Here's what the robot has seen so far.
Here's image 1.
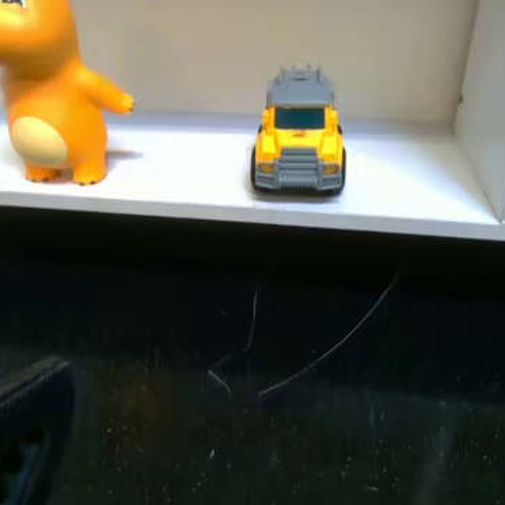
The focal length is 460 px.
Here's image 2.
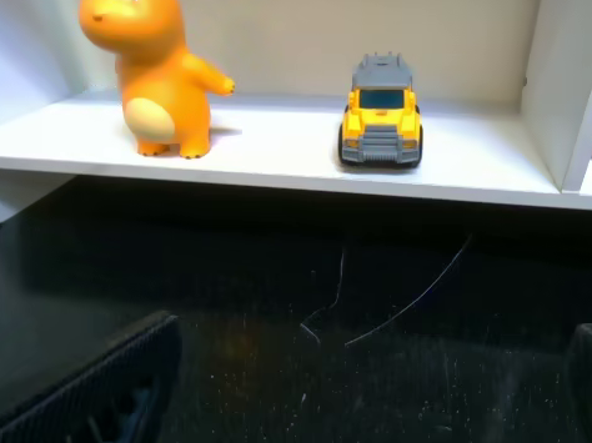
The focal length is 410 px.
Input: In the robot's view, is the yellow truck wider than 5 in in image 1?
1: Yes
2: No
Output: 2
